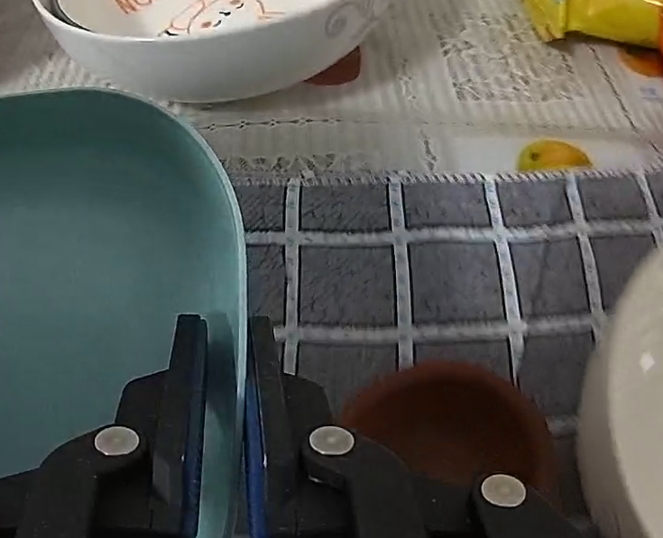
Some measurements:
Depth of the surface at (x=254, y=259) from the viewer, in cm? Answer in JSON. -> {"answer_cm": 21.8}
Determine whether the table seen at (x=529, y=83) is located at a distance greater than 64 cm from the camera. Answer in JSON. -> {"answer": false}
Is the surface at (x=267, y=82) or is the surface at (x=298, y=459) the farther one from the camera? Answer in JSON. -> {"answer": "surface at (x=267, y=82)"}
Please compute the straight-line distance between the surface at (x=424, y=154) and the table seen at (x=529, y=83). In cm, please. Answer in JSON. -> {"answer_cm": 9.0}
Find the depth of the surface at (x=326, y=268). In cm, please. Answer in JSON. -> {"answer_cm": 21.5}
